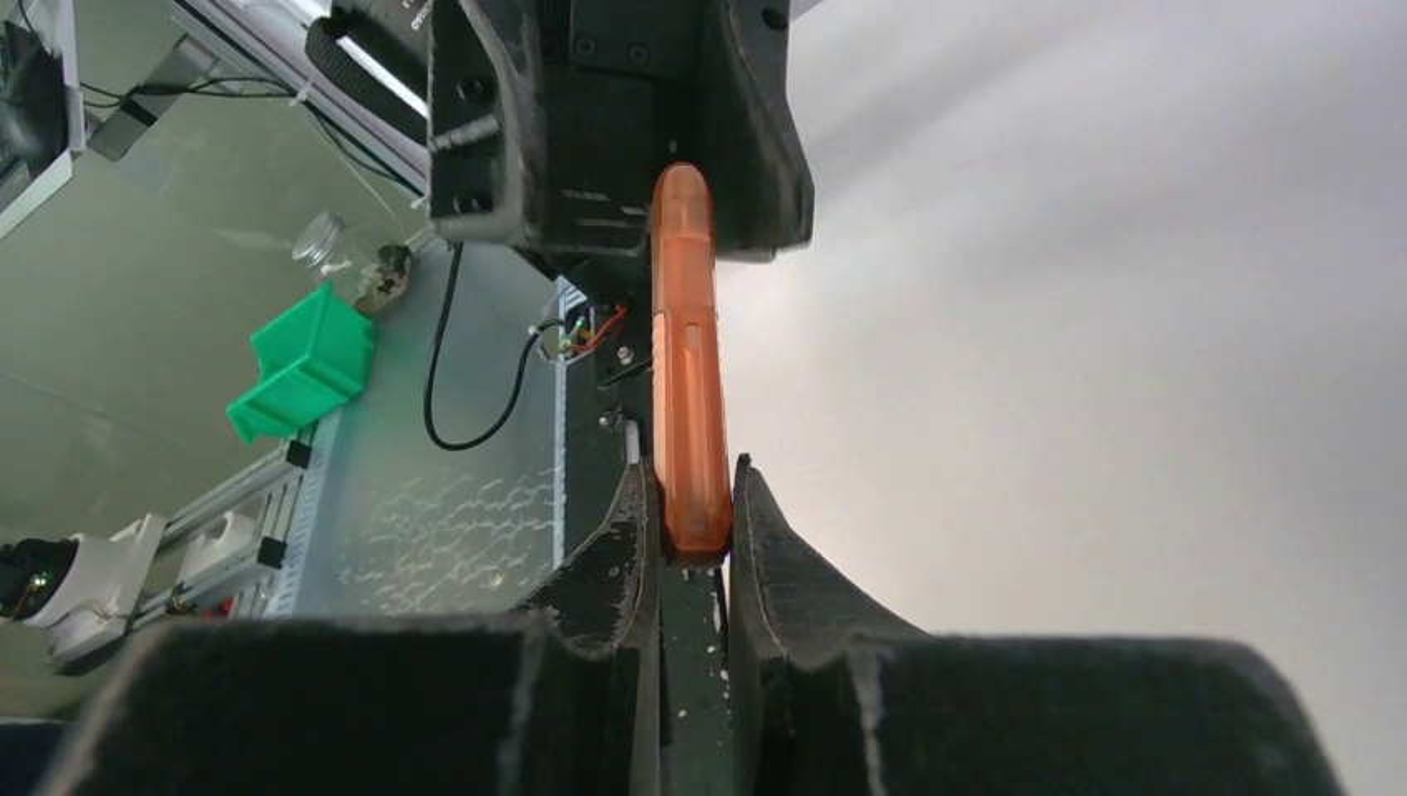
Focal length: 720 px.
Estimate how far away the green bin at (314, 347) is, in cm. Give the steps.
Actual size ≈ 18.6 cm
Opposite edges: (227, 415), (370, 320)
Apparent size = √((370 - 227)² + (415 - 320)²) = 172 px
Distance from the camera = focal length · actual size / apparent size = 720 · 18.6 / 172 = 77.9 cm
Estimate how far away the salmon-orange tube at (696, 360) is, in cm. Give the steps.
Actual size ≈ 1.2 cm
Opposite edges: (654, 363), (719, 359)
Apparent size = √((719 - 654)² + (363 - 359)²) = 65 px
Distance from the camera = focal length · actual size / apparent size = 720 · 1.2 / 65 = 13.3 cm
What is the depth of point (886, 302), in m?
0.467
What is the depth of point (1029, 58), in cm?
50.0
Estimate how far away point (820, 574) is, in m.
0.090
